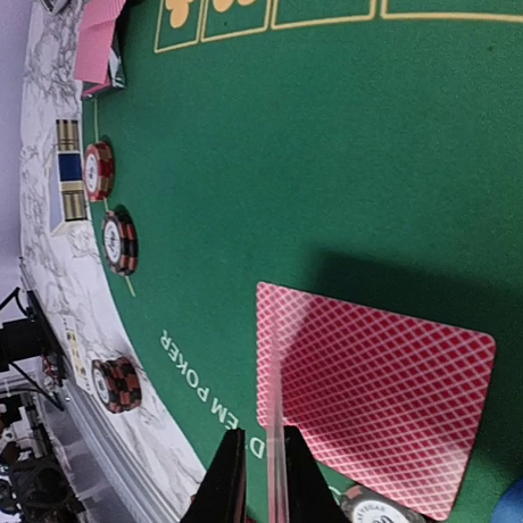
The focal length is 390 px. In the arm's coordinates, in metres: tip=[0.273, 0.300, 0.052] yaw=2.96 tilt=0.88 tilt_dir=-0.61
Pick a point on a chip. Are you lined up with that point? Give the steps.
Chip: at (99, 173)
Where the gripper would land, going straight down: (348, 395)
Error right in the image ≈ -0.183 m
Error up in the image ≈ 0.081 m
Image right, in the arm's axes = (cos(yaw), sin(yaw)) = (cos(2.96), sin(2.96)) = (-0.984, 0.181)
Image up, in the arm's axes = (-sin(yaw), cos(yaw)) = (-0.181, -0.984)
Move = error right × image right + error up × image up = -0.183 × (-0.984, 0.181) + 0.081 × (-0.181, -0.984) = (0.165, -0.113) m
Target = tip + move = (0.273, 0.300) + (0.165, -0.113) = (0.438, 0.187) m
Distance to move = √(0.165² + (-0.113)²) = 0.200 m
Lined up (within 0.02 m)? 0.200 ≥ 0.02, so no
